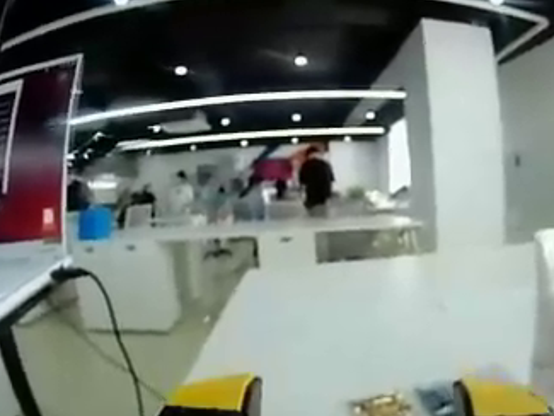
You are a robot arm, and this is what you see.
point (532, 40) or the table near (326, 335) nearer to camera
table near (326, 335)
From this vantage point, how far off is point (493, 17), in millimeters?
2493
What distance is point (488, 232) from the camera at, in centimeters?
260.7
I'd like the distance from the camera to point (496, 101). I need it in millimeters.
2567
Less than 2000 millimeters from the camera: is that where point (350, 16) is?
No
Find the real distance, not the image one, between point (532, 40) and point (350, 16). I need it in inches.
70.7
